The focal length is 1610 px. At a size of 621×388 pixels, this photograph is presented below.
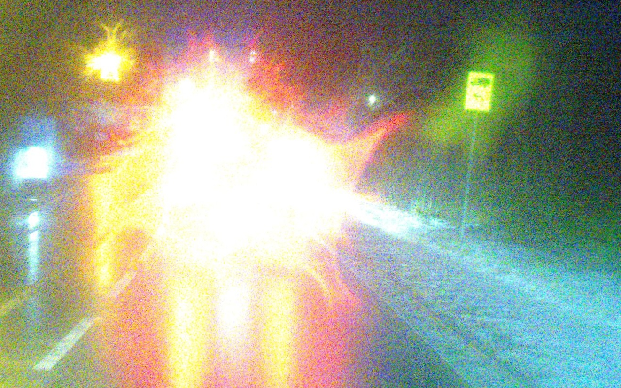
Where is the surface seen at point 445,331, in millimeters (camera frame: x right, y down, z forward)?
(1241, 1256, 14844)

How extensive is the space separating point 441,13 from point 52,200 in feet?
112

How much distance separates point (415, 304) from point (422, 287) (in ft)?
5.77

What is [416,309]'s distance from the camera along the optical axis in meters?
17.1

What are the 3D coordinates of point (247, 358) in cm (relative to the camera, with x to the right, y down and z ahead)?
(-88, 228, 2246)

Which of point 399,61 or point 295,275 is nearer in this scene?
point 295,275

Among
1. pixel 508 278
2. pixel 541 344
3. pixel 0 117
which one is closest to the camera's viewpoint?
pixel 541 344

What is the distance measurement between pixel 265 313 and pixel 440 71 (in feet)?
19.7

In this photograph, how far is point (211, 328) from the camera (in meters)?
22.5

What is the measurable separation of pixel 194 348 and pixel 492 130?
6906 mm

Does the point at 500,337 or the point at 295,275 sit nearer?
the point at 500,337

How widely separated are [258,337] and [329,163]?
37307 millimetres

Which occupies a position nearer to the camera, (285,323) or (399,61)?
(285,323)

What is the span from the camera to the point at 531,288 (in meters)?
18.6

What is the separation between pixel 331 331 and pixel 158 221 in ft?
27.0

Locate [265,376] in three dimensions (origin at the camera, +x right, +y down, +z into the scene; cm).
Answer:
(-63, 254, 2244)

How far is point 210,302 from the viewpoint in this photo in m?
22.5

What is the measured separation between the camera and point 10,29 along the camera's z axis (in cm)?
5531

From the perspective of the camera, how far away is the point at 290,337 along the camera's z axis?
22573mm

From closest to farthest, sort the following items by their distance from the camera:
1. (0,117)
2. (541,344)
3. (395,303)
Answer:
1. (541,344)
2. (395,303)
3. (0,117)

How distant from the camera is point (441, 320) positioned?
1546 cm

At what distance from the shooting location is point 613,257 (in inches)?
859

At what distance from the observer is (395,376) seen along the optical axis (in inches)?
461
